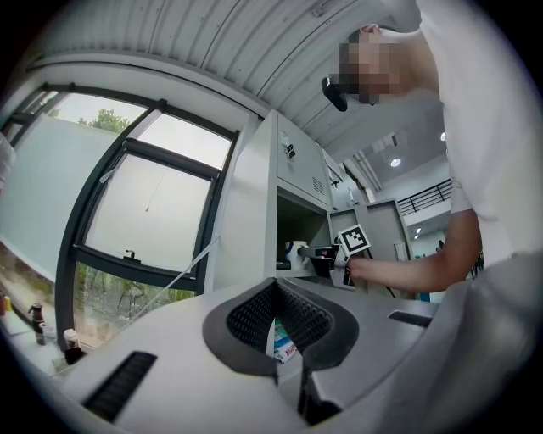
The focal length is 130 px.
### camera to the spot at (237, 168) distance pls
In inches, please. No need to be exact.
It's roughly 27 inches from the lens.

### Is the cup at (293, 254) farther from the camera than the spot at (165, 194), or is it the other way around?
The spot at (165, 194) is further away.

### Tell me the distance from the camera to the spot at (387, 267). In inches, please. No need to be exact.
It's roughly 9 inches from the lens.

